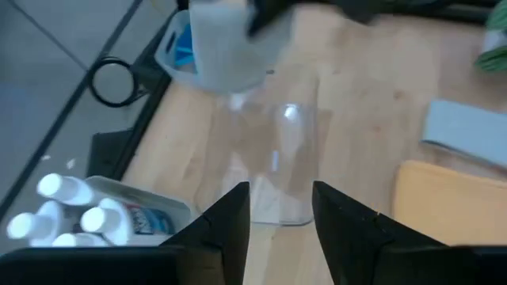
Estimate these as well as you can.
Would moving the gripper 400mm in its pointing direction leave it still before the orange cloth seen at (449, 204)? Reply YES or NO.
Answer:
NO
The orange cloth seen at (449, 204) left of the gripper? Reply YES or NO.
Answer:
NO
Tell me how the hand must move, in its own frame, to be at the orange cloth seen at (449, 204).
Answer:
right 288mm, down 165mm, forward 241mm
